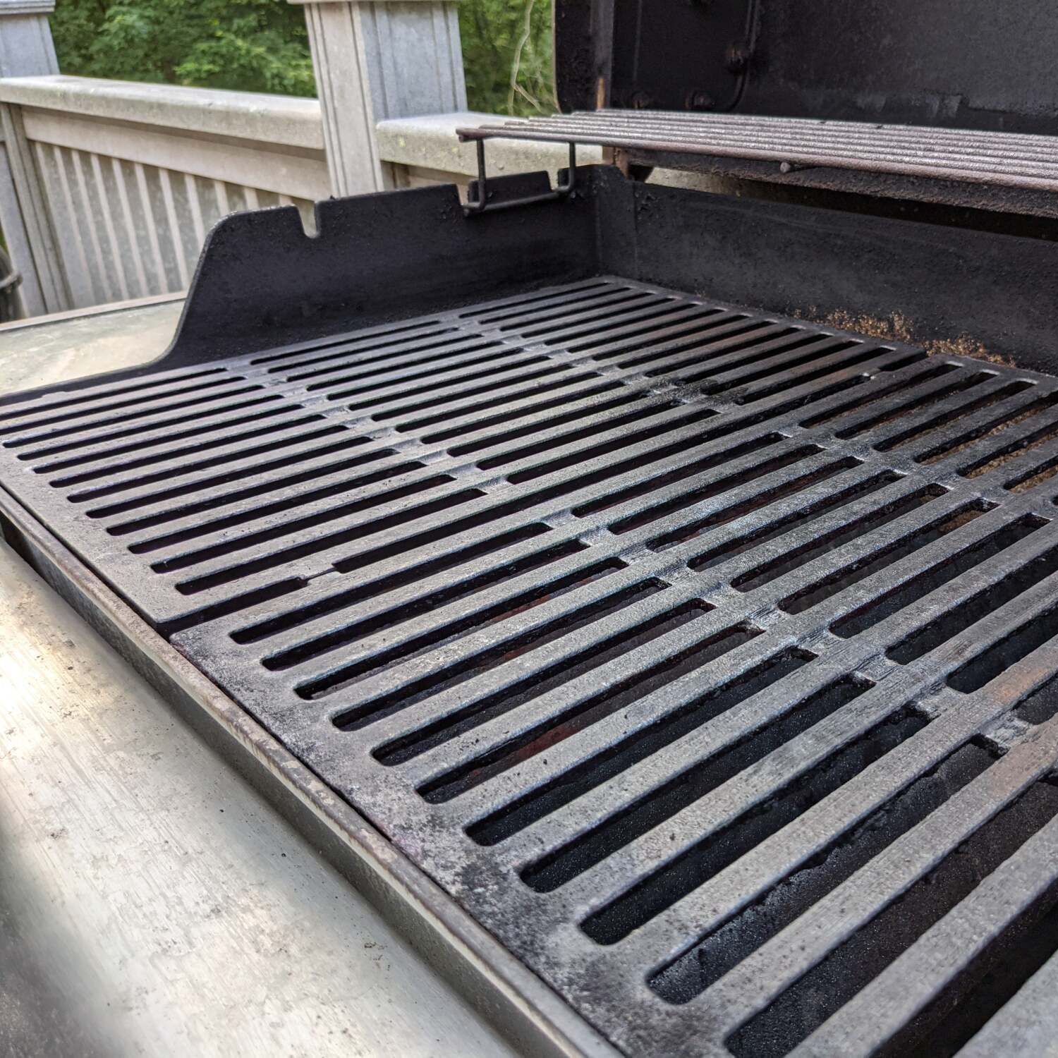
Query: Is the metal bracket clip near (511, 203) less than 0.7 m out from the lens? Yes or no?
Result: No.
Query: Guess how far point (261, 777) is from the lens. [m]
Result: 0.724 m.
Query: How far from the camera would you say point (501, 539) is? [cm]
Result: 86.5 cm.
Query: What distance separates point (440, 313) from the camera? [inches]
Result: 47.3 in.
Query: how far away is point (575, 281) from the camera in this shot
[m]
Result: 1.278 m.
